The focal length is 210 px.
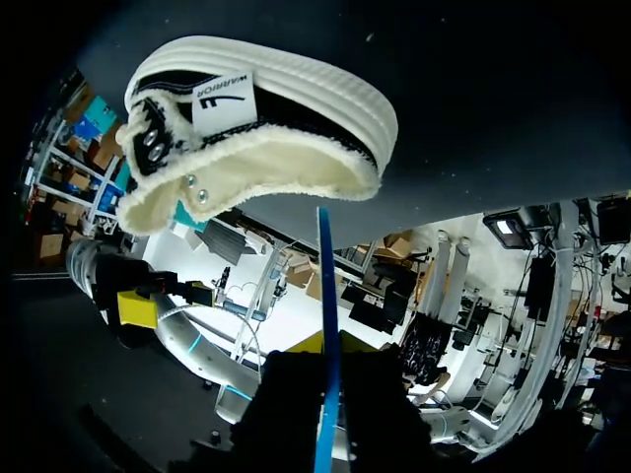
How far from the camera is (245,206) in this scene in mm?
629

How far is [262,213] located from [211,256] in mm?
3006

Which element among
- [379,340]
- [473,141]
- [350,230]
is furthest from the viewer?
[379,340]

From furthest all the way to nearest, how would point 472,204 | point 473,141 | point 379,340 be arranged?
point 379,340 → point 472,204 → point 473,141

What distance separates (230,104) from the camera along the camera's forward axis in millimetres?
74

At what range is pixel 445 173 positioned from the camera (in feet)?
0.416

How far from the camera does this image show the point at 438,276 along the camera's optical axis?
1.678m

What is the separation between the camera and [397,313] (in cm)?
248.3

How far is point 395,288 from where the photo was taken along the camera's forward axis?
2482 millimetres

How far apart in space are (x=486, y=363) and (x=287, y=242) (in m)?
5.112

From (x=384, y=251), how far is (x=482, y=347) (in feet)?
12.188

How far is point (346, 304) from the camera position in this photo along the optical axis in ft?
10.982

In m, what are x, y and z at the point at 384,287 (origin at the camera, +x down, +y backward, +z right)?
(0.518, -2.926, 0.809)

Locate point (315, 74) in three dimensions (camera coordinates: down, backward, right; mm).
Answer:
(-92, -77, -7)

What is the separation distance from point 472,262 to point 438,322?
102.0 cm

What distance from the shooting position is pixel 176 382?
7.278 ft

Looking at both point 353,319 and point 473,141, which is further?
point 353,319

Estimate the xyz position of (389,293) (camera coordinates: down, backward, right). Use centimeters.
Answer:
(53.6, -257.0, 79.4)

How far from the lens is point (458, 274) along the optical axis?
1.613 m

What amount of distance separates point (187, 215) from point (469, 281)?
3.365 m

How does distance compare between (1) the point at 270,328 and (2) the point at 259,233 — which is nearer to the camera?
(2) the point at 259,233

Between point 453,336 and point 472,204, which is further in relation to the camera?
point 453,336

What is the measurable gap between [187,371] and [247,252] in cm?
238.7
